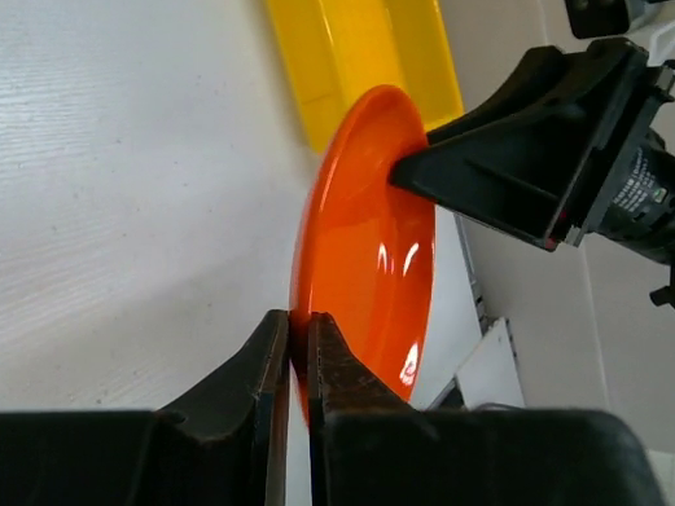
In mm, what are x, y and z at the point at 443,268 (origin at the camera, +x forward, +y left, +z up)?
(690, -143, -21)

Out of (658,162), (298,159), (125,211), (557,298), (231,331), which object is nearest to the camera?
(658,162)

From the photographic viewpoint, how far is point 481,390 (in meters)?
0.724

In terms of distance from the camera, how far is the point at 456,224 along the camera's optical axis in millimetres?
740

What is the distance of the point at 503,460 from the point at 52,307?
1.029 ft

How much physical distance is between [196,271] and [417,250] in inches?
7.19

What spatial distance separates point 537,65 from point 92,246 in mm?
279

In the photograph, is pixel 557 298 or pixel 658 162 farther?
pixel 557 298

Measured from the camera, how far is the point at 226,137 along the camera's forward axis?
16.07 inches

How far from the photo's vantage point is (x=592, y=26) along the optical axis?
28.1 cm

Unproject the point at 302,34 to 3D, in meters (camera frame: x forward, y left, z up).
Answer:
(0.450, 0.031, 0.193)

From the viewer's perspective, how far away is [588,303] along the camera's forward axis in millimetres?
734

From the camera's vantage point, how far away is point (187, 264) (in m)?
0.367

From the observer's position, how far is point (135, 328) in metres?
0.329

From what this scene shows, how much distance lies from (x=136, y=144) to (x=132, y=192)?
3.4 cm

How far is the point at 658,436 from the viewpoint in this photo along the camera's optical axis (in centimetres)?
74.1

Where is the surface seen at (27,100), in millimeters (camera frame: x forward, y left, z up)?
(291, 181, 90)

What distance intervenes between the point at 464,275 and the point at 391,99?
56.1cm

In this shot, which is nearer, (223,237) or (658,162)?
(658,162)

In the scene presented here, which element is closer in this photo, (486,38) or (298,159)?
(298,159)

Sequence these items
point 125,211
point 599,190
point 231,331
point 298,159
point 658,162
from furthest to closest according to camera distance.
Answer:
point 298,159
point 231,331
point 125,211
point 658,162
point 599,190

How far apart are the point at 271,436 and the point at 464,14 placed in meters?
0.736

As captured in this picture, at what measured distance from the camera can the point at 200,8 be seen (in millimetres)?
400
